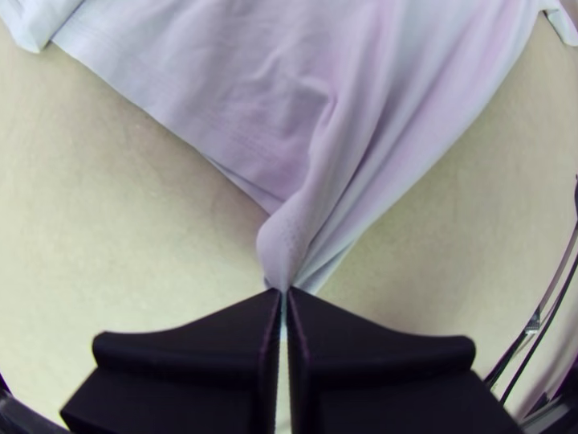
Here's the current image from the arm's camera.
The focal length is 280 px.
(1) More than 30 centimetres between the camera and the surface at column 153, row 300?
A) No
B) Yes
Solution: A) No
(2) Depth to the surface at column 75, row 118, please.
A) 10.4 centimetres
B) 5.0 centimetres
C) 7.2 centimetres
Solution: A) 10.4 centimetres
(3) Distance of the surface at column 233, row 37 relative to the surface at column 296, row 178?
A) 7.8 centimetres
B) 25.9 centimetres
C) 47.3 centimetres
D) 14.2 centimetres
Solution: A) 7.8 centimetres
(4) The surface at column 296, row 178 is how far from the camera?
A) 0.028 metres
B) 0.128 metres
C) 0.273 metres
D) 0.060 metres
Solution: B) 0.128 metres
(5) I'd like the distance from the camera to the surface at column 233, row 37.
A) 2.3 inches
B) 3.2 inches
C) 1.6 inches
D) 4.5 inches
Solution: D) 4.5 inches
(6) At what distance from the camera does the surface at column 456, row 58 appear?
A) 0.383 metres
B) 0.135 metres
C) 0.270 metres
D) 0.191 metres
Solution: B) 0.135 metres
